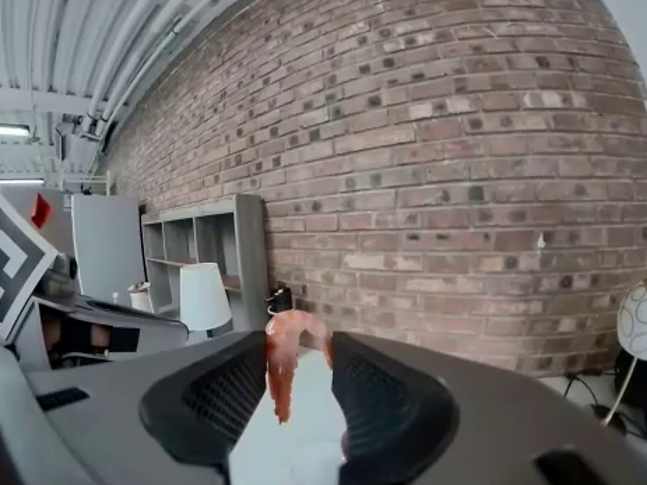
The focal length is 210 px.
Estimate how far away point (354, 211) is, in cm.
59.9
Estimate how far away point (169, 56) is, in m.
1.21
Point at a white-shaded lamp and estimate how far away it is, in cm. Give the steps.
Position in the image: (203, 297)
Edges: (180, 297), (227, 297)
Apparent size = 227 - 180 = 47 px
Actual size ≈ 13.4 cm
Depth = focal length · actual size / apparent size = 210 · 13.4 / 47 = 59.9 cm
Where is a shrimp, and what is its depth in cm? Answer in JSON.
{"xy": [287, 326], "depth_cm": 11.3}
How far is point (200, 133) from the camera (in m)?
0.99
